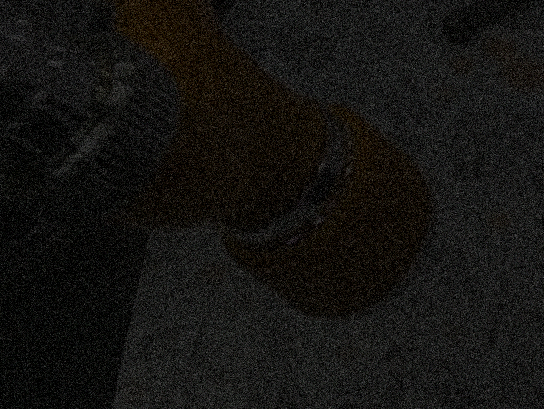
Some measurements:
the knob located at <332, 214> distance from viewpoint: 12.8cm
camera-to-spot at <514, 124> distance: 56.6cm
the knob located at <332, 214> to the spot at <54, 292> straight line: 4.6cm
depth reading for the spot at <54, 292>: 11.0cm
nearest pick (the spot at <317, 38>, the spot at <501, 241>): the spot at <501, 241>
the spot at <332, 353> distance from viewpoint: 47.8cm
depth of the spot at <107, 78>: 8.4cm
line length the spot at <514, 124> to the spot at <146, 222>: 51.5cm
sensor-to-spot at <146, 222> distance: 9.8cm
